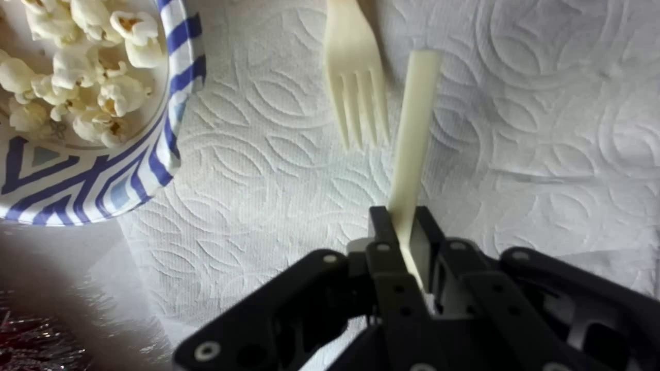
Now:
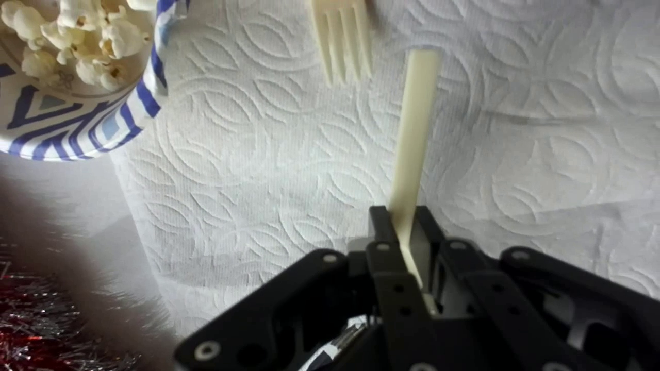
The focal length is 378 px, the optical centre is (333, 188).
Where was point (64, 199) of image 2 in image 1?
[59, 245]
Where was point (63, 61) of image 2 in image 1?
[57, 118]
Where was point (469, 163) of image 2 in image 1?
[475, 216]
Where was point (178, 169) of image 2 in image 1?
[184, 218]
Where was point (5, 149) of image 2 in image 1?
[2, 215]
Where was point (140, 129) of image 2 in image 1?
[151, 196]
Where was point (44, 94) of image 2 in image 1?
[34, 146]
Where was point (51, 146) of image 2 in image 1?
[54, 214]
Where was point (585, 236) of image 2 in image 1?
hidden
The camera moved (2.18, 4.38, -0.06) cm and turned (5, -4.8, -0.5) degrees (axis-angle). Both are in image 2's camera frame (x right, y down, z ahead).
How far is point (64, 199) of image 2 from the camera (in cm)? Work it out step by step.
Same point in image 1: (59, 245)
Lens distortion: small
With the camera's turn undone = (59, 245) rotated by (-5, 4.8, 0.5) degrees = (100, 273)
Shift in y = 273 - 199 = 74 px
Pixels from centre = 273 - 188 = 85 px
Depth = (focal length * move down - pixels from centre * move ahead) / shift = (378 * 4.38 - 85 * (-0.06)) / 74 = (1655.64 - (-5.1)) / 74 = 1660.74 / 74 = 22.4 cm
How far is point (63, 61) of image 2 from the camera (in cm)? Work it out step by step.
Same point in image 1: (57, 118)
Lens distortion: small
With the camera's turn undone = (57, 118) rotated by (-5, 4.8, 0.5) degrees = (106, 152)
Shift in y = 152 - 61 = 91 px
Pixels from centre = 152 - 188 = -36 px
Depth = (focal length * move down - pixels from centre * move ahead) / shift = (378 * 4.38 - (-36) * (-0.06)) / 91 = (1655.64 - 2.16) / 91 = 1653.48 / 91 = 18.2 cm
